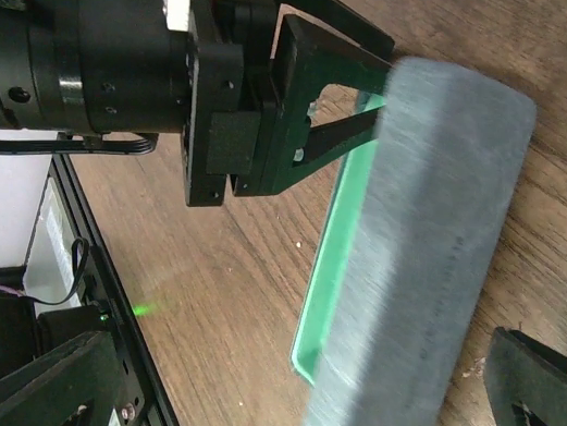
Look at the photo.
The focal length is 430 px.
Operator: How far into the scene is the spot at pixel [362, 319], counting from the camera?
Robot: Roughly 136 mm
Operator: How far into the scene is the spot at pixel [13, 332], counting from the camera?
Robot: Roughly 368 mm
Operator: How far into the scene is the spot at pixel [52, 77], counting from the camera?
Robot: Roughly 130 mm
Operator: How far into the scene is the spot at pixel [431, 295], counting from the camera?
Robot: Roughly 141 mm
Operator: How far into the scene is the spot at pixel [559, 45], counting from the camera?
Robot: Roughly 155 mm
Operator: How far into the scene is the spot at pixel [130, 119], counting from the camera?
Robot: Roughly 147 mm
